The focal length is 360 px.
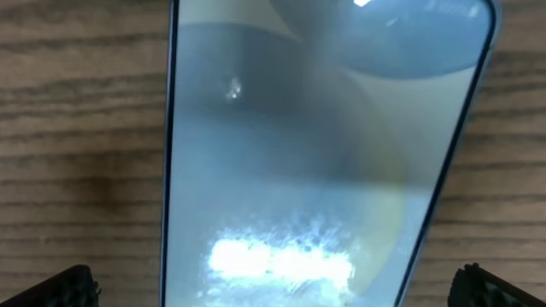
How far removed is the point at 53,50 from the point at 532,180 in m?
0.139

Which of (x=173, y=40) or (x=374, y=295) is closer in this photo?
(x=173, y=40)

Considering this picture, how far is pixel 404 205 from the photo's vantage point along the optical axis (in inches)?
3.84

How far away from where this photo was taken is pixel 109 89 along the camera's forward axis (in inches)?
3.82

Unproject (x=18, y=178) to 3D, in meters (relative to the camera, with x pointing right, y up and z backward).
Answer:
(-0.078, -0.008, -0.107)

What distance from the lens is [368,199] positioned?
3.81 inches

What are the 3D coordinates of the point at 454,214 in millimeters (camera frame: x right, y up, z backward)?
(55, -19, -108)

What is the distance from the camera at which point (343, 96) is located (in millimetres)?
87

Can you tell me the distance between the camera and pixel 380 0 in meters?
0.079

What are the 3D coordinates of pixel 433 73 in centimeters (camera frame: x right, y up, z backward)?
(3.8, 1.9, -8.4)

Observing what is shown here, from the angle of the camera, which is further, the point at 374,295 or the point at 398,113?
the point at 374,295

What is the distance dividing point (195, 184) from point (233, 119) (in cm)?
2.2

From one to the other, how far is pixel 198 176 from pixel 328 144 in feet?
0.117

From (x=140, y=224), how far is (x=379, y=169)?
7.4 cm

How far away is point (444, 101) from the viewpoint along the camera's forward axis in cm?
8.7

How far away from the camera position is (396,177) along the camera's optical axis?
0.095 meters

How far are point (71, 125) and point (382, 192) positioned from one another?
0.089m

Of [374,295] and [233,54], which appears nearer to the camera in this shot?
[233,54]

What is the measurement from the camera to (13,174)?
106mm

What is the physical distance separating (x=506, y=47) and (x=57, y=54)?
0.117 metres

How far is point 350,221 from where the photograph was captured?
9.9cm
